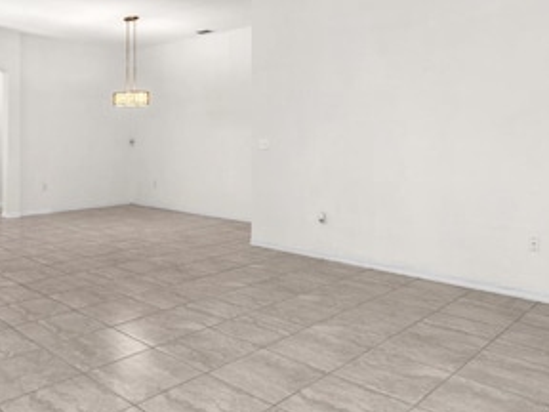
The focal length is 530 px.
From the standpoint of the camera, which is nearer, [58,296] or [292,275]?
[58,296]

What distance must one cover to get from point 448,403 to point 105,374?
5.79ft

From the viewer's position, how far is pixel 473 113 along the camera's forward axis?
457cm

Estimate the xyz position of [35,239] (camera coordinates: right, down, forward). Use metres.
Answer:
(-3.00, 0.40, 6.42)

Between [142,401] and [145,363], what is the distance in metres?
0.43

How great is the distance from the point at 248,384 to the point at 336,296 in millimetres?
1679

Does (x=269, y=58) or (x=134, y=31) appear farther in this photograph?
(x=134, y=31)

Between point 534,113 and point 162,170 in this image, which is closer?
point 534,113

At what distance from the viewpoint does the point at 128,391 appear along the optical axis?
9.14 feet

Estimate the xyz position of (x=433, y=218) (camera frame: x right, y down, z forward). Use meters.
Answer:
(1.38, 0.07, 4.91)

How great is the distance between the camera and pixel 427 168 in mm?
4889

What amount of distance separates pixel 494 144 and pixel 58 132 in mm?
6732

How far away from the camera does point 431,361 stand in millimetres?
3308

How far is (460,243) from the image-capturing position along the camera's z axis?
15.7ft

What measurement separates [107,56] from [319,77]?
5075 millimetres

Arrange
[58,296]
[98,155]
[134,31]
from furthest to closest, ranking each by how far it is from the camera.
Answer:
[98,155]
[134,31]
[58,296]

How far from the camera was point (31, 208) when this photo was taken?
822cm

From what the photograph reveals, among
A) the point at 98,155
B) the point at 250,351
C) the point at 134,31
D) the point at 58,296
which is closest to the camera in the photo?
the point at 250,351

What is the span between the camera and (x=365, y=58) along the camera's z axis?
5135mm

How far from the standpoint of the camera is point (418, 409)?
276cm

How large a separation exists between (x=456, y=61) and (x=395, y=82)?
0.58 m

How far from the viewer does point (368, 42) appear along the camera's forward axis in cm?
509

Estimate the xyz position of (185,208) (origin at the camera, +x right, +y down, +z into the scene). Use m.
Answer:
(-1.52, 0.01, 8.81)
